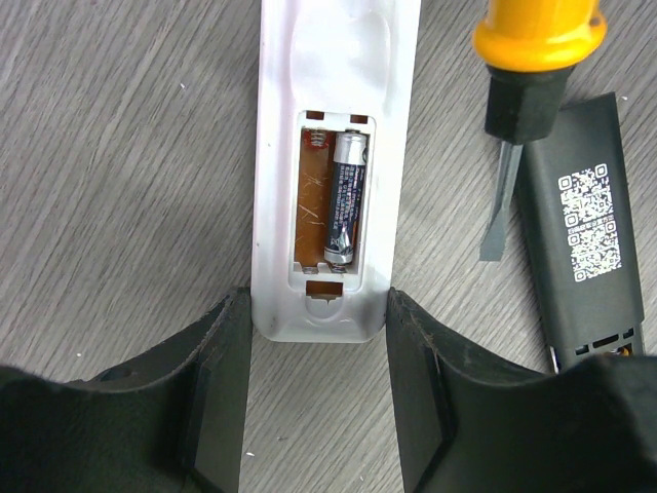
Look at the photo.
Operator: I need the distance between the fingertips and the dark battery seen at (350, 156). Measure in m.
Robot: Approx. 0.053 m.
Operator: Can you tell me the distance from the gripper's fingers to the screwdriver seen at (530, 41)? Measure in m.
Robot: Approx. 0.108 m.
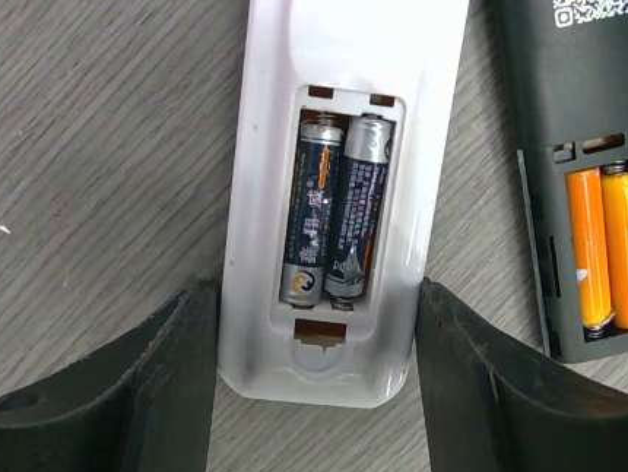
Operator: I need the distance between the fingertips and the dark battery seen at (364, 170). Measure in m.
Robot: Approx. 0.039 m.
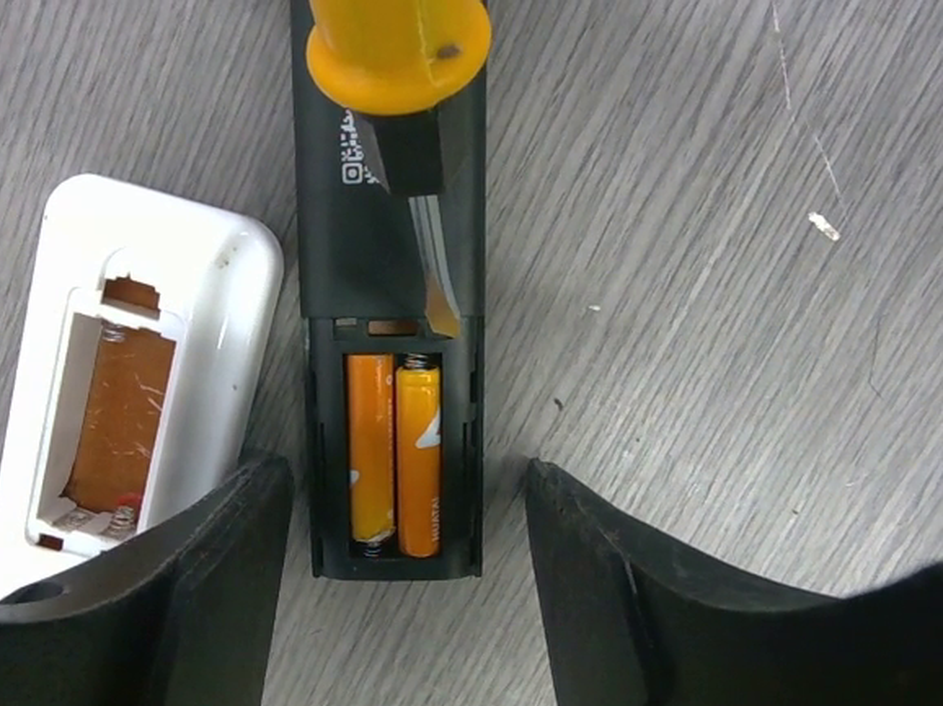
Operator: I need the distance between the fingertips and the screwdriver seen at (390, 61). Measure in m.
Robot: Approx. 0.102 m.
